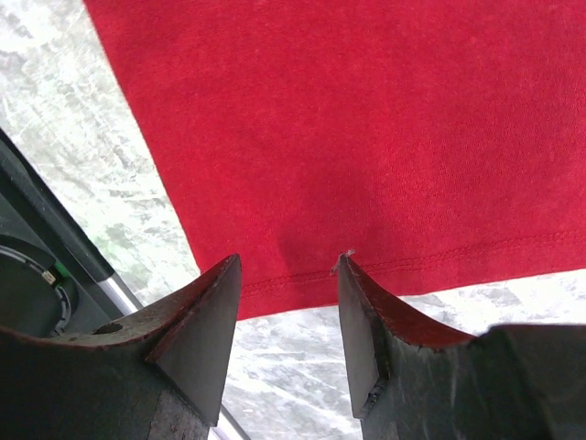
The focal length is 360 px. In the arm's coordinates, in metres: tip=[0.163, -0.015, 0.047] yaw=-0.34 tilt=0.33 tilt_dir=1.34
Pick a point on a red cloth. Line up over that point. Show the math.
Red cloth: at (407, 133)
Going straight down, the gripper lands at: (293, 214)
Offset right in the picture ≈ 0.050 m
Offset up in the picture ≈ 0.043 m
Picture right, in the arm's axes = (cos(yaw), sin(yaw)) = (cos(-0.34), sin(-0.34)) = (0.943, -0.333)
Picture up, in the arm's axes = (-sin(yaw), cos(yaw)) = (0.333, 0.943)
Move = offset right × picture right + offset up × picture up = 0.050 × (0.943, -0.333) + 0.043 × (0.333, 0.943) = (0.061, 0.024) m
Goal = tip + move = (0.163, -0.015) + (0.061, 0.024) = (0.224, 0.009) m
Distance to move = √(0.061² + 0.024²) = 0.066 m
Lined up to begin with (within 0.02 m)? 0.066 ≥ 0.02, so no
